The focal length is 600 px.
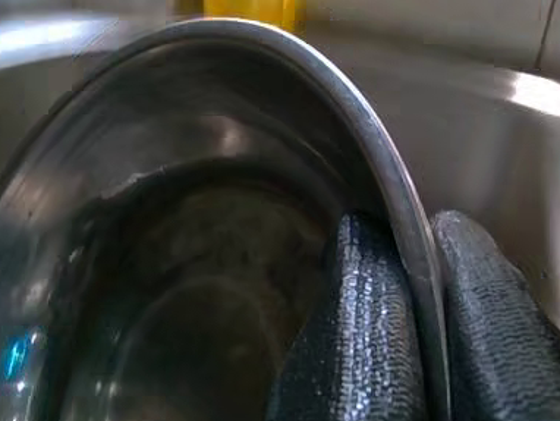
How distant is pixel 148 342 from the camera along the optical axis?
0.175 m

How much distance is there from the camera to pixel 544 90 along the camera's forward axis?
363 mm

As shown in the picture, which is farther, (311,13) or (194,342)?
(311,13)

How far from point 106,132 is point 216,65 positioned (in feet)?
0.152

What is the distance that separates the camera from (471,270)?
73mm

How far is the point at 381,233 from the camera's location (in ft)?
0.269

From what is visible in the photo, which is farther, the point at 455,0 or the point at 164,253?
the point at 455,0

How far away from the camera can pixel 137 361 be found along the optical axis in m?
0.176

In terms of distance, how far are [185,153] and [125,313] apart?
0.169 feet

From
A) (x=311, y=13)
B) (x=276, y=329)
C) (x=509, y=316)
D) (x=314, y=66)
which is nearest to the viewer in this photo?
(x=509, y=316)

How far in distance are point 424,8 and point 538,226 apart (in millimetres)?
186

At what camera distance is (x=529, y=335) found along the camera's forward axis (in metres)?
0.063

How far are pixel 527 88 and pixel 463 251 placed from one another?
33.3 centimetres

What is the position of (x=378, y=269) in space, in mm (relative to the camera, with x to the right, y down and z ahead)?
(13, 7, 75)

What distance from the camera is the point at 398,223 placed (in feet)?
0.251

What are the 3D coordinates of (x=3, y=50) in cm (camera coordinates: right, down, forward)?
(-16.9, -9.9, 38.4)

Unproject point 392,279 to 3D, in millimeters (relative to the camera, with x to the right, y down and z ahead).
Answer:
(14, 9, 74)

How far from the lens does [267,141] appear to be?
145 mm

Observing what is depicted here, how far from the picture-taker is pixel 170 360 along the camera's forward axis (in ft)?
0.556

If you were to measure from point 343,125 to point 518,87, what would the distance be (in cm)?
32.5

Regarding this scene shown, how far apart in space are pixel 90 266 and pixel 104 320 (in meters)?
0.016

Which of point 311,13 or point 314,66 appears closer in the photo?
point 314,66

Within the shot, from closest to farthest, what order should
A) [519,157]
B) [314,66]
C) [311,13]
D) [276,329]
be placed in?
[314,66]
[276,329]
[519,157]
[311,13]
